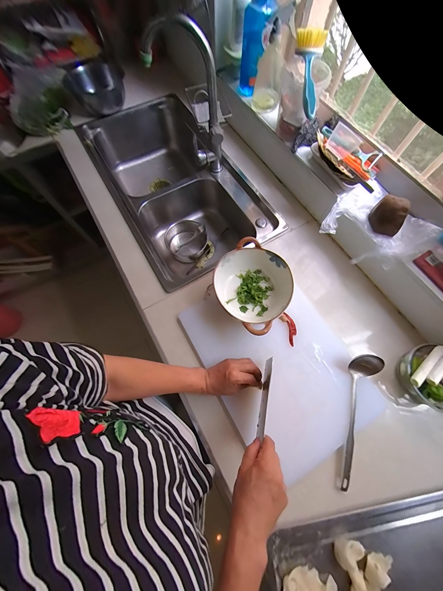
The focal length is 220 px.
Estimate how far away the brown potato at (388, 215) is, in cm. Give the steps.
Edge pixels: (398, 196), (377, 234)
True span across the view ~ 10.3 cm
Span in pixels = sqrt((398 - 377)**2 + (234 - 196)**2) = 43 px
Depth = focal length * true span / span in pixels = 220 * 10.3 / 43 = 52.7 cm
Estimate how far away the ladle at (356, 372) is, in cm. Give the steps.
Edge pixels: (380, 357), (340, 489)
True span across the view ~ 30.1 cm
Span in pixels = sqrt((380 - 340)**2 + (489 - 357)**2) = 138 px
Depth = focal length * true span / span in pixels = 220 * 30.1 / 138 = 48.0 cm
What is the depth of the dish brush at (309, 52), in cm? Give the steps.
Edge pixels: (312, 27), (309, 120)
True span across the view ~ 20.6 cm
Span in pixels = sqrt((312 - 309)**2 + (120 - 27)**2) = 93 px
Depth = focal length * true span / span in pixels = 220 * 20.6 / 93 = 48.7 cm
